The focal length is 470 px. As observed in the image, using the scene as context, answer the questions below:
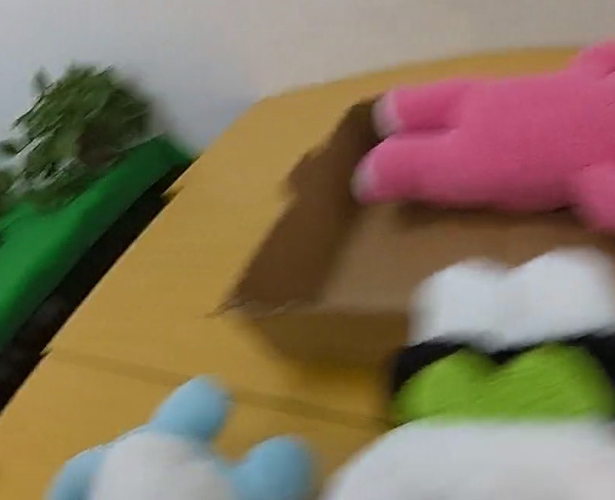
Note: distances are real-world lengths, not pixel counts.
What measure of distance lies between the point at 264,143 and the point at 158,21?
0.513 meters

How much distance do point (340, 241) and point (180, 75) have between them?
2.875 ft

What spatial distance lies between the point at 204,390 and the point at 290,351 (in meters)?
0.102

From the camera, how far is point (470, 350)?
16.7cm

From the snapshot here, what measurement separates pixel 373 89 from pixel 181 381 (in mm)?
655

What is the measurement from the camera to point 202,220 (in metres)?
0.689

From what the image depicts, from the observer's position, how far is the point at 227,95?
1156 mm

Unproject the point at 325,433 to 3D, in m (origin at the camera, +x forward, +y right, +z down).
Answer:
(0.316, 0.016, 0.127)

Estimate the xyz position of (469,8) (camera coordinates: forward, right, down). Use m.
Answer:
(0.774, 0.324, -0.464)

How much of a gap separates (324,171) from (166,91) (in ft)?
2.894

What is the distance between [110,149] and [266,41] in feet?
1.738

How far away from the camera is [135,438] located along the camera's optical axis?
24.3 centimetres

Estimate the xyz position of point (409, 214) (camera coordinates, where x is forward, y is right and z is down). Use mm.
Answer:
(475, 104, -39)

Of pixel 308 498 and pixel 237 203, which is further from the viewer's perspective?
pixel 237 203

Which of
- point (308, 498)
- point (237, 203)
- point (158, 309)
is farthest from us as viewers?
point (237, 203)

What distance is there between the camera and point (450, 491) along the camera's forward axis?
0.449 ft

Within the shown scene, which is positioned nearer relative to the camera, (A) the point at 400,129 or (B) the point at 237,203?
(A) the point at 400,129

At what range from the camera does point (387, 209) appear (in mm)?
496

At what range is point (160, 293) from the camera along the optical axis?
0.568 metres

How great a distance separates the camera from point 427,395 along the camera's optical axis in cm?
16.4

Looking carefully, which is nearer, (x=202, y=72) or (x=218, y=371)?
(x=218, y=371)

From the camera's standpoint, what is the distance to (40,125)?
45.68 inches

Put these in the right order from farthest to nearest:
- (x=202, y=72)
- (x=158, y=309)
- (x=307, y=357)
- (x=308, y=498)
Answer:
(x=202, y=72)
(x=158, y=309)
(x=307, y=357)
(x=308, y=498)
